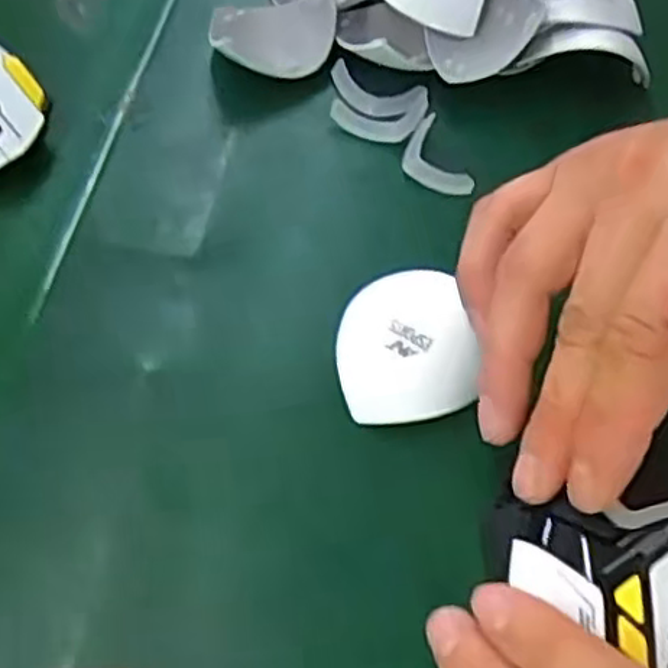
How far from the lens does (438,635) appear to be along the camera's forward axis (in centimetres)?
25.6

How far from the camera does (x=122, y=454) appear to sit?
299 mm

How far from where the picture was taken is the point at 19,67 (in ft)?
1.215

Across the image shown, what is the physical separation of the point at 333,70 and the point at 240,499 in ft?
0.698

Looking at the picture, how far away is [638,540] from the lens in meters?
0.251

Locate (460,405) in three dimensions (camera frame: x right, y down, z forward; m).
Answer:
(0.045, 0.025, 0.306)

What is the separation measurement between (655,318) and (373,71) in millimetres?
220

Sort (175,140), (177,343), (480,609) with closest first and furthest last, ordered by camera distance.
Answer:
(480,609) < (177,343) < (175,140)

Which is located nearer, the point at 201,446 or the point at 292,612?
the point at 292,612

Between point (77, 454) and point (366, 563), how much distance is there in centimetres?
10.6

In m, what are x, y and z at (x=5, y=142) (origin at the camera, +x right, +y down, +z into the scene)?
(-0.138, -0.080, 0.358)

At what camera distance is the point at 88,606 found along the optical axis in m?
0.268

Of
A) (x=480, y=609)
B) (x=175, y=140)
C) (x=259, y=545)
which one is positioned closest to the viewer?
(x=480, y=609)

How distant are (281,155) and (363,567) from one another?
0.617ft

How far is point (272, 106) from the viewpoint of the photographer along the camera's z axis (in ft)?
1.294

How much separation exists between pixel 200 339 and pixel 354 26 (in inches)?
7.38

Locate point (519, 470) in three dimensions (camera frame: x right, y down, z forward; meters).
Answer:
(0.056, 0.041, 0.262)

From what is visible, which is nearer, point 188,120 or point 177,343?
point 177,343

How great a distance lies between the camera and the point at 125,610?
0.268 m

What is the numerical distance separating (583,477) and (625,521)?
19mm

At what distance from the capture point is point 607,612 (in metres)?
0.243

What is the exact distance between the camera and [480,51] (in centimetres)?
40.1

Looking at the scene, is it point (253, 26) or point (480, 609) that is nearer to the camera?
point (480, 609)
